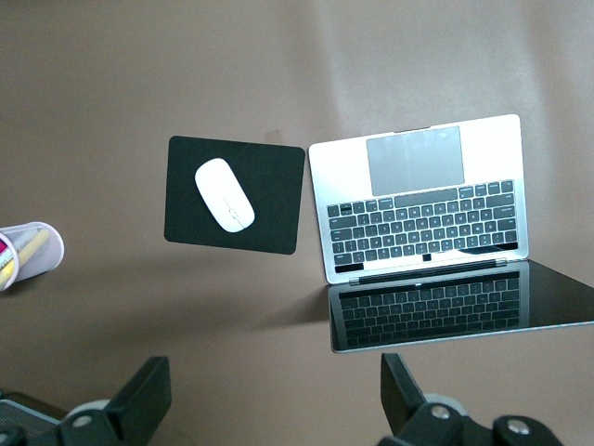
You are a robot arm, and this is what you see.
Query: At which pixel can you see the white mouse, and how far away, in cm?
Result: (224, 194), 52.0 cm
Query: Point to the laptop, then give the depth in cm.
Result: (423, 218), 52.9 cm
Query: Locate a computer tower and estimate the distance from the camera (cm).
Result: This image doesn't seem to have a computer tower in it.
